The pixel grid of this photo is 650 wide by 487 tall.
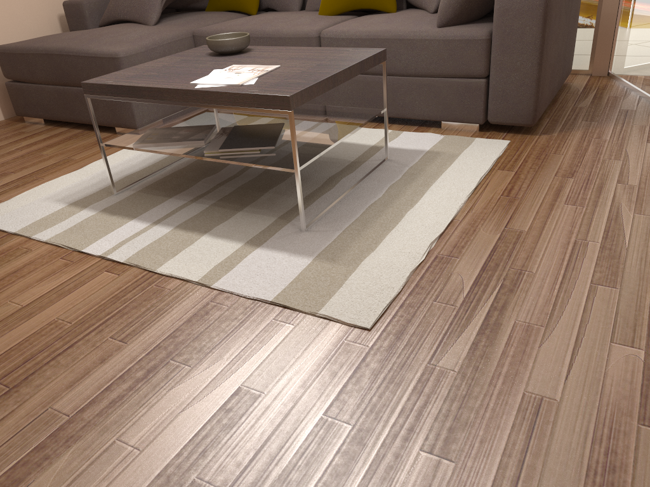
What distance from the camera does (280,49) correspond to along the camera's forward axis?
2829 mm

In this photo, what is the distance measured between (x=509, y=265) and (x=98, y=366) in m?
1.37

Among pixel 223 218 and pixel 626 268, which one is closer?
pixel 626 268

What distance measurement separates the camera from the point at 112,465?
4.37 ft

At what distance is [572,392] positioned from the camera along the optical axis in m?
1.42

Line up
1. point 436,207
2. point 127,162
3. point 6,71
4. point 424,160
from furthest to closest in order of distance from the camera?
point 6,71 → point 127,162 → point 424,160 → point 436,207

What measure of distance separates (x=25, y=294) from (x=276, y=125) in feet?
4.17

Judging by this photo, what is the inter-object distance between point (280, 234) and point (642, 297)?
1.29 m

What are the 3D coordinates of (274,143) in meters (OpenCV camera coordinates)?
(-0.21, -0.43, 2.40)

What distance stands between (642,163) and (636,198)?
1.32 ft

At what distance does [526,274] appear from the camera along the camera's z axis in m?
1.89

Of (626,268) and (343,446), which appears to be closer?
(343,446)

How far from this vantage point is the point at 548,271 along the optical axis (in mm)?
1903

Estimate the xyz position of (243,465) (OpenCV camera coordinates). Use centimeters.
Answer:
(-19, 51, 130)

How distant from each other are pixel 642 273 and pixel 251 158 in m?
1.49

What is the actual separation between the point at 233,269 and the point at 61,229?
0.93 metres

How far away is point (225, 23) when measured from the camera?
3.87m

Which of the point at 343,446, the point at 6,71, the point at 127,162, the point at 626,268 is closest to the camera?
the point at 343,446

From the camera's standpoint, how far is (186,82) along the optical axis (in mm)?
2330

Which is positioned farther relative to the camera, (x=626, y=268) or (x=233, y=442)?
(x=626, y=268)

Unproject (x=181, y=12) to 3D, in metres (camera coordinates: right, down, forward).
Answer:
(-1.15, -1.86, 4.53)

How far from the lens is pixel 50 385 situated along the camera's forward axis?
5.23ft

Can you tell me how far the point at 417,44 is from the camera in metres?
3.10
